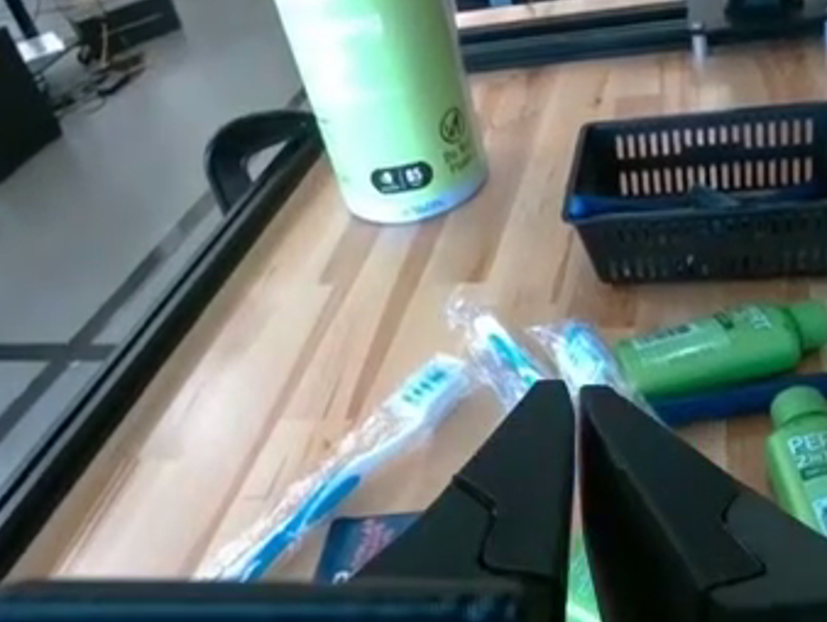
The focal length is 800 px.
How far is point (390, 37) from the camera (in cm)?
47.1
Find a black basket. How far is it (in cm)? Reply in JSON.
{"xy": [727, 231], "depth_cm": 39.8}
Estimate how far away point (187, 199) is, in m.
2.769
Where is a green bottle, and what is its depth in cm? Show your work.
Position in the image: (737, 346)
Edges: (717, 315), (735, 384)
Apparent size = √((735 − 717)² + (384 − 315)²) = 71 px
True size ≈ 3.3 cm
Distance from the camera = focal length × true size ÷ apparent size = 800 × 3.3 ÷ 71 = 37.2 cm
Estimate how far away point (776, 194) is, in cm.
46.5
